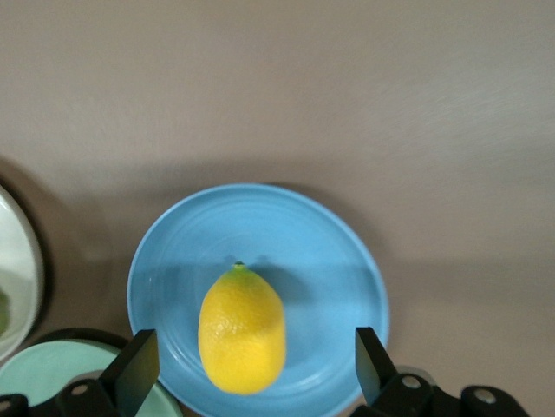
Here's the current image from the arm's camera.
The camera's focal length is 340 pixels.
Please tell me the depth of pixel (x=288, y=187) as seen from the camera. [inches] 10.1 in
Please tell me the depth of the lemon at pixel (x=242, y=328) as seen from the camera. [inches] 8.6 in
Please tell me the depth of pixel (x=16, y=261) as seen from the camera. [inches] 12.2 in
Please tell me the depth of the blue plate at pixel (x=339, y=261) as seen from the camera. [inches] 9.9 in
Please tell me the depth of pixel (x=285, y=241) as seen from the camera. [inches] 10.2 in
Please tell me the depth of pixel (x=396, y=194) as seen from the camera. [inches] 9.6 in
